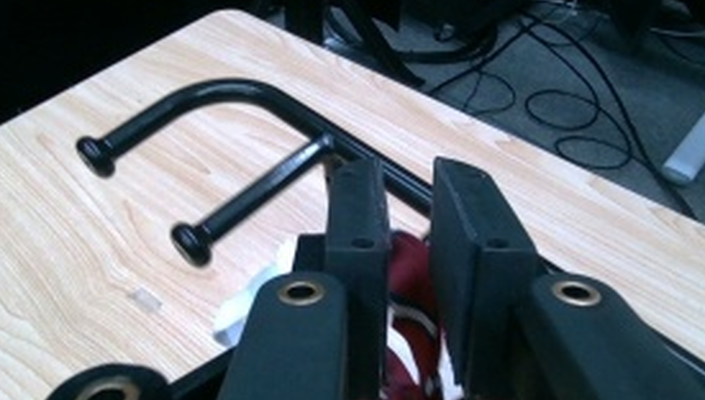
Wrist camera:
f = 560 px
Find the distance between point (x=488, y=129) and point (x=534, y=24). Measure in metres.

Just about 1.447 m.

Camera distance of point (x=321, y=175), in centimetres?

It's 41.2 cm away.

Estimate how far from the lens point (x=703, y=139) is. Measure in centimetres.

About 131.8 cm.

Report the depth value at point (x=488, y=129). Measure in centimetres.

It's roughly 44.4 cm from the lens.

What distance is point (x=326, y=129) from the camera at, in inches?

Estimated at 6.2 in.

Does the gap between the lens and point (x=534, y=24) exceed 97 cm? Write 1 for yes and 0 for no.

1

